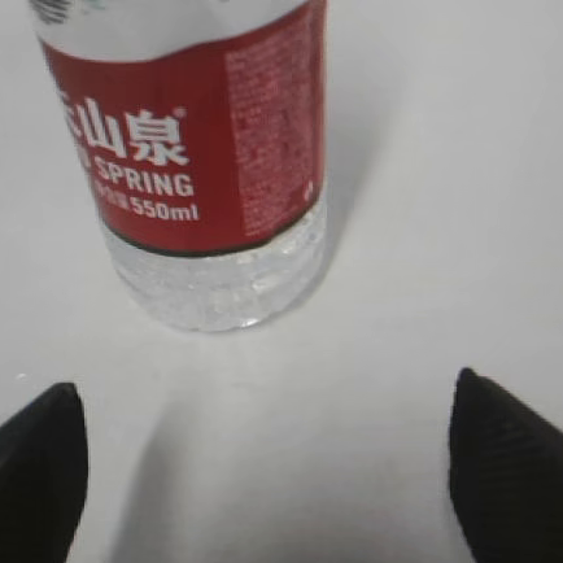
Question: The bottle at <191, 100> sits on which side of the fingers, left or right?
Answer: Left

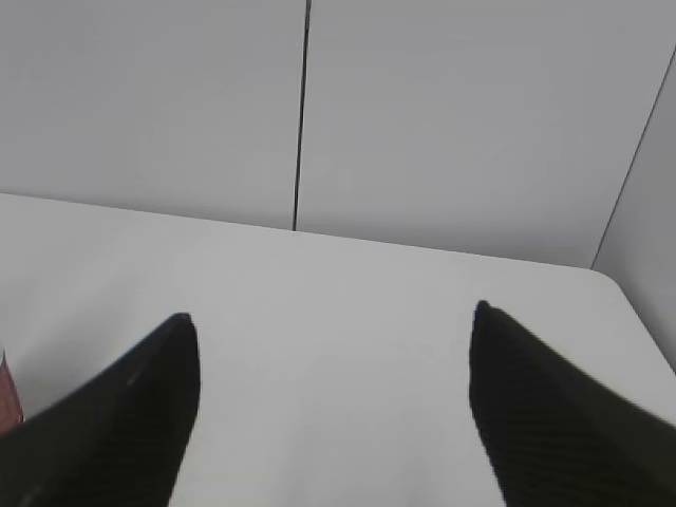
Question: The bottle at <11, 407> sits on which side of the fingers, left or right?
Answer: Left

